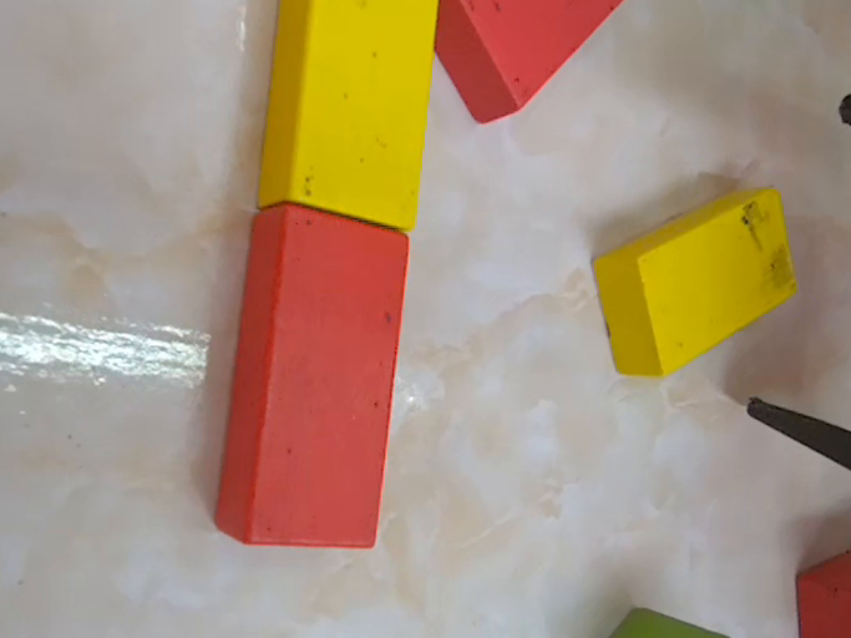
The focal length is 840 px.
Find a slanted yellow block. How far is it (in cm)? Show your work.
Pixel: (698, 278)
Edge pixels: (669, 223), (725, 338)
Size in the image = √((725 - 669)² + (338 - 223)²) = 128 px
Physical size ≈ 3.3 cm
Depth = focal length × physical size / size in the image = 840 × 3.3 / 128 = 21.7 cm
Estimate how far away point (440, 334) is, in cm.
19.0
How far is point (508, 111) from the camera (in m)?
0.184
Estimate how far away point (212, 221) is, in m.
0.162
